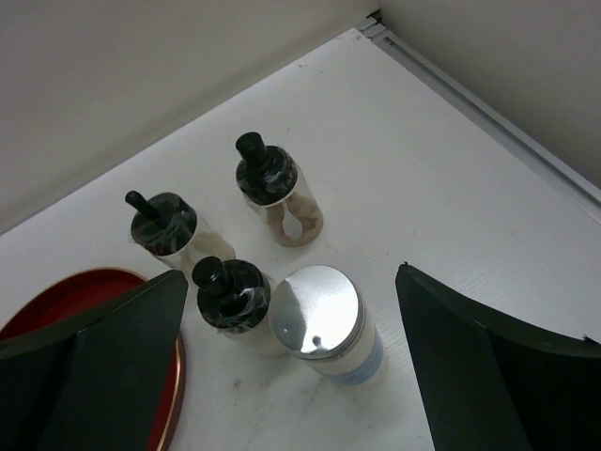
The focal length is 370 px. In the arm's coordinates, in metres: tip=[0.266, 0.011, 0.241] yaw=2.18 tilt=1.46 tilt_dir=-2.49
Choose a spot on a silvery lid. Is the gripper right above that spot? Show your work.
Silvery lid: at (317, 312)
Going straight down, the gripper lands at: (337, 332)
Offset right in the image ≈ -0.011 m
Offset up in the image ≈ 0.012 m
Image right, in the arm's axes = (cos(yaw), sin(yaw)) = (cos(2.18), sin(2.18)) = (-0.572, 0.820)
Image up, in the arm's axes = (-sin(yaw), cos(yaw)) = (-0.820, -0.572)
Move = offset right × image right + offset up × image up = -0.011 × (-0.572, 0.820) + 0.012 × (-0.820, -0.572) = (-0.004, -0.016) m
Goal = tip + move = (0.266, 0.011) + (-0.004, -0.016) = (0.262, -0.005) m
Distance to move = √((-0.004)² + (-0.016)²) = 0.016 m
Lined up (within 0.02 m)? 0.016 < 0.02, so yes
